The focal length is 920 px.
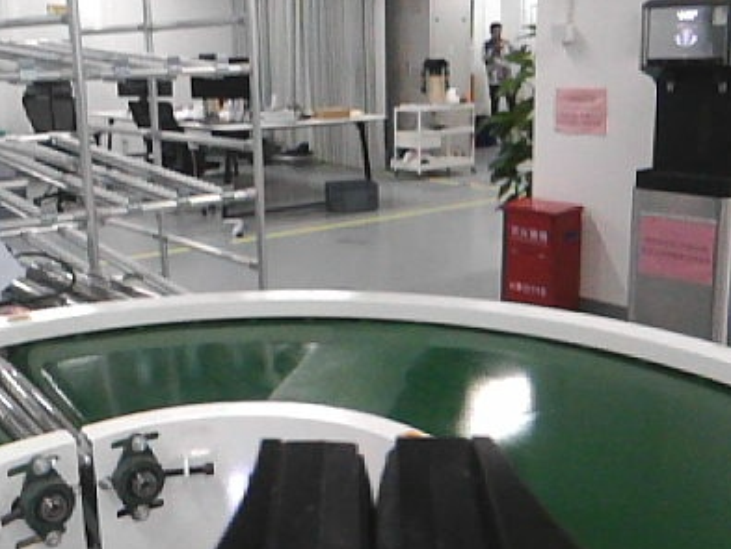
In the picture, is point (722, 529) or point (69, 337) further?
point (69, 337)

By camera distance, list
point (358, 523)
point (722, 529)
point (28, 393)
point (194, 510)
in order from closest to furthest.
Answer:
point (358, 523) < point (722, 529) < point (194, 510) < point (28, 393)

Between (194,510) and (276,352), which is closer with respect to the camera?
(194,510)

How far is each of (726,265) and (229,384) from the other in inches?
83.77

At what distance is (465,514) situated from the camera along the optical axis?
99 millimetres

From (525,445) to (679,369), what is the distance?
1.168 ft

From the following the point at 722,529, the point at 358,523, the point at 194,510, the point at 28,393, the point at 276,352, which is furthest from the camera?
the point at 276,352

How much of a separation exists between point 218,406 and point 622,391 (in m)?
0.552

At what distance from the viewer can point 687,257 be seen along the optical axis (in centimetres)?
305.1

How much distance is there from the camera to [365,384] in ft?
4.343

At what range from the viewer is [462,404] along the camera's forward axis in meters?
1.239

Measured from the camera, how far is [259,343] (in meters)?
1.507

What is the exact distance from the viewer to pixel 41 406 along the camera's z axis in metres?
1.273

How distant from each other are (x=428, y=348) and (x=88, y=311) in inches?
23.52

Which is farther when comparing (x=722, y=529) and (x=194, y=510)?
(x=194, y=510)

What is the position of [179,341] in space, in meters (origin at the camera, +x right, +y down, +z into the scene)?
(-0.309, 0.112, 1.527)

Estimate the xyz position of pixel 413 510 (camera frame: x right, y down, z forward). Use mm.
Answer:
(5, 26, 100)

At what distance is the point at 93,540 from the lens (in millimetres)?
1098

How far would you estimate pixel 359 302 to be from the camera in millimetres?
1637

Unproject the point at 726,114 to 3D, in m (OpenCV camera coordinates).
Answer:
(1.174, -0.521, 2.988)

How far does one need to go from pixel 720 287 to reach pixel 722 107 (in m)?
0.589

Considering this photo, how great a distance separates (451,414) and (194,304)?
2.040 feet

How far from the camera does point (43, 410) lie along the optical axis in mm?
1259
